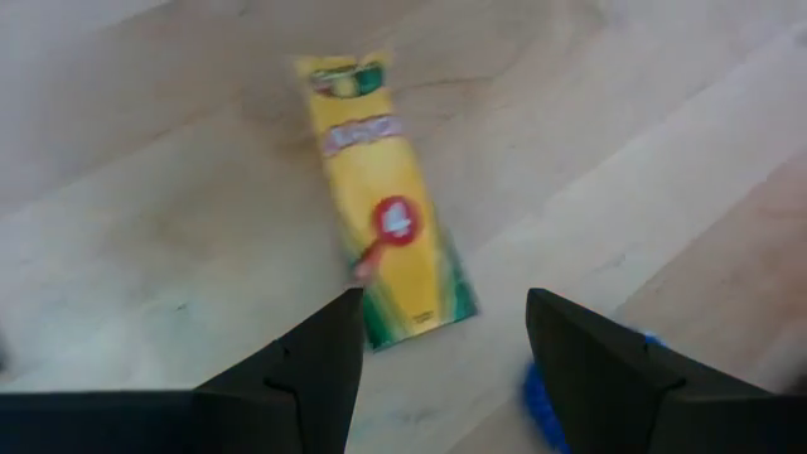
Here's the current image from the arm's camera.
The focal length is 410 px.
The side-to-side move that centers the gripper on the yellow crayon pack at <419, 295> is 0.6 centimetres left.
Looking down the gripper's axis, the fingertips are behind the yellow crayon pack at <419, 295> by 1.0 centimetres.
